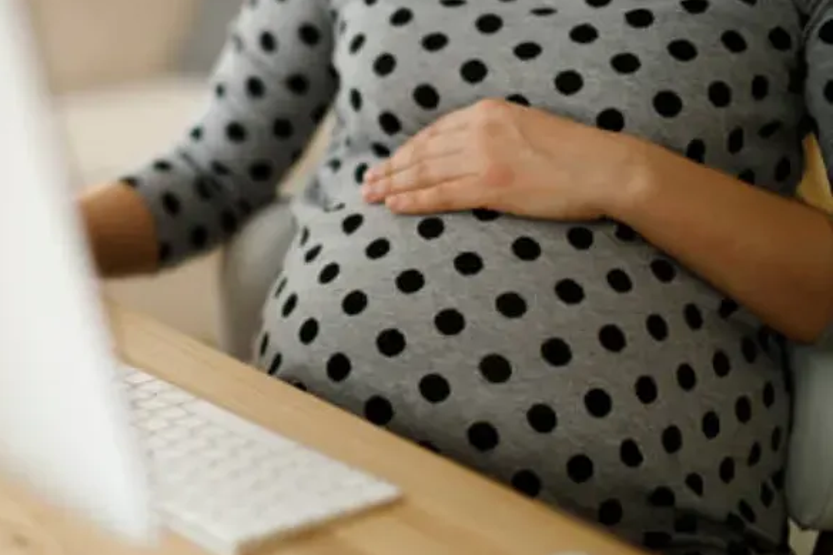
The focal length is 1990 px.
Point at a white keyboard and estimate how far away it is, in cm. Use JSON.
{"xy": [237, 474], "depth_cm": 114.2}
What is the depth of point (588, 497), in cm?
134.0
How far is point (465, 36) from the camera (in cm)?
151.7
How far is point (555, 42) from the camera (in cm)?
149.0
